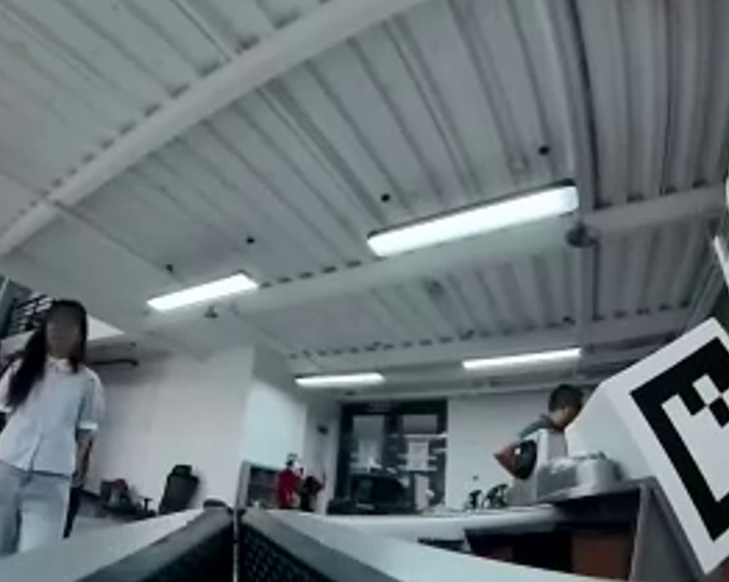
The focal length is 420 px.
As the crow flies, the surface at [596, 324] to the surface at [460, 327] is 1.51 meters.
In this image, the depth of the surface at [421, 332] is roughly 5.03 meters.
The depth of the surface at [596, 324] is 4.65 meters.
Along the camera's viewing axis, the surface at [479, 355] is 5.00 meters out.
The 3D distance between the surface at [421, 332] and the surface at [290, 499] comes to 2.70 meters.
